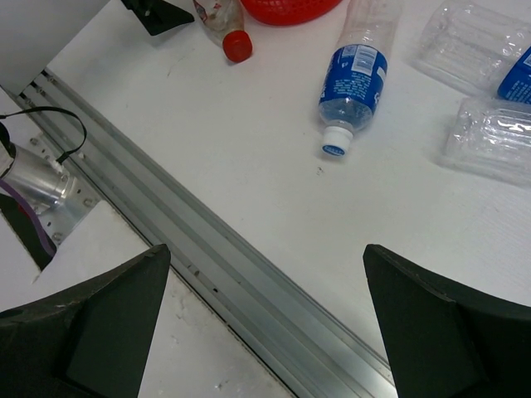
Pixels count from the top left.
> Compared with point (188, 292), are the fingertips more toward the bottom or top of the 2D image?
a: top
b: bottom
a
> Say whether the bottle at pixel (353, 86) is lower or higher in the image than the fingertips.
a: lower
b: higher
b
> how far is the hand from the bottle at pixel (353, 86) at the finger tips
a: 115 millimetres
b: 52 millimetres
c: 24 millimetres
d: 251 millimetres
d
